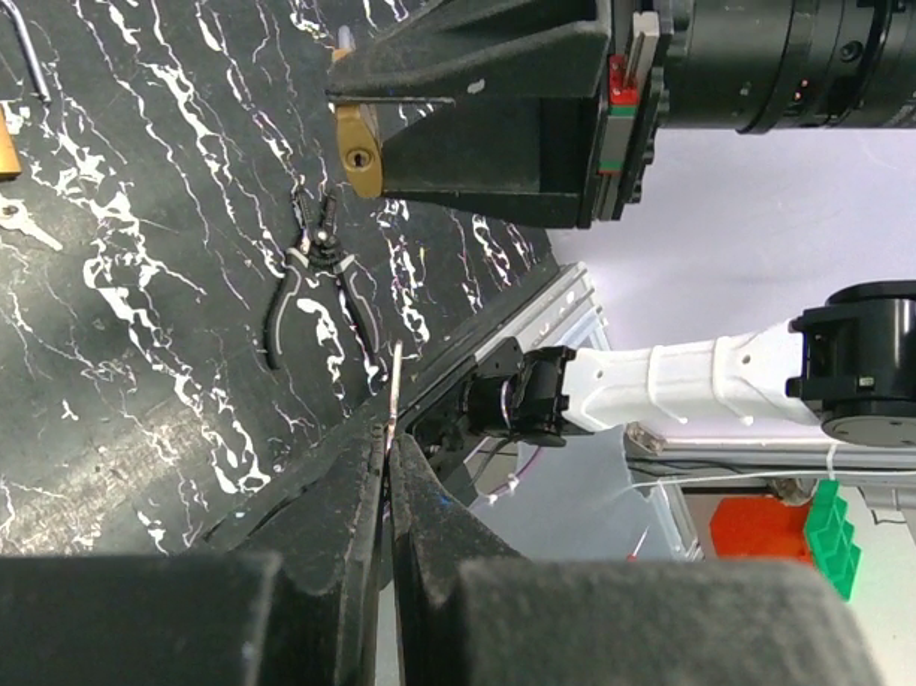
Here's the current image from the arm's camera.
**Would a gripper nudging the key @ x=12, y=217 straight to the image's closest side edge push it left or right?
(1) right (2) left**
(2)

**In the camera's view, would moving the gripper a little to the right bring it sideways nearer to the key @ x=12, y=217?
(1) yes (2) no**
(2)

